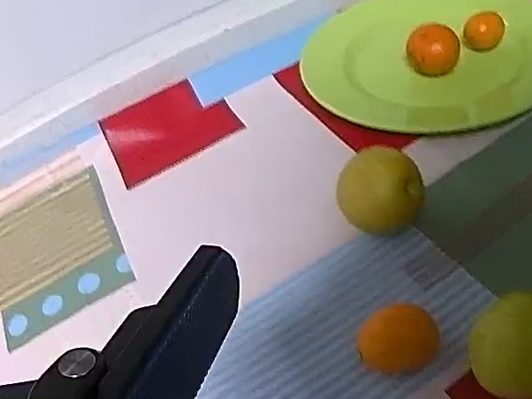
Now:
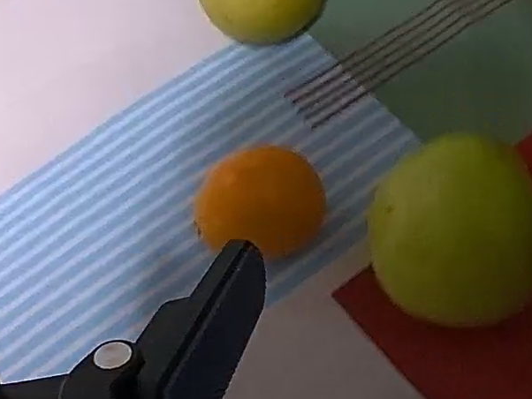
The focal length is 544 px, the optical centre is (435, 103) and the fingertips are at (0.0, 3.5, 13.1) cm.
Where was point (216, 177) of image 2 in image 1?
[368, 324]
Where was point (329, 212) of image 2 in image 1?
[442, 341]
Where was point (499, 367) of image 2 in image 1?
out of view
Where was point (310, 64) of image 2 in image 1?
[418, 247]
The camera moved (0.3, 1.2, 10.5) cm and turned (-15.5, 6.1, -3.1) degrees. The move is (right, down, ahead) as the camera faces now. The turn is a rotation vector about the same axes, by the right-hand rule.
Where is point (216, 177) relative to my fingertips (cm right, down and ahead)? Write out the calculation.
Same point in image 1: (368, 324)
Lens distortion: too large to triangulate
Depth by eye ≈ 13.9 cm
Right of the camera ≈ -6.0 cm
Down from the camera ≈ 2.0 cm
Offset = (right, down, depth) - fingertips = (-6.0, 2.0, 13.9) - (0.0, 3.5, 13.1) = (-6.0, -1.5, 0.8) cm
Between the fingers? no
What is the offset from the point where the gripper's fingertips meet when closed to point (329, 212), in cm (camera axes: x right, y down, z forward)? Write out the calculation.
Same point in image 1: (442, 341)
Lens distortion: too large to triangulate
Depth by eye ≈ 16.5 cm
Right of the camera = (x - centre x) · depth / focal length = (329 - 435) · 16.5 / 544 = -3.2 cm
Down from the camera = (y - centre y) · depth / focal length = (212 - 103) · 16.5 / 544 = 3.3 cm
Offset = (right, down, depth) - fingertips = (-3.2, 3.3, 16.5) - (0.0, 3.5, 13.1) = (-3.2, -0.2, 3.4) cm
Between the fingers? no
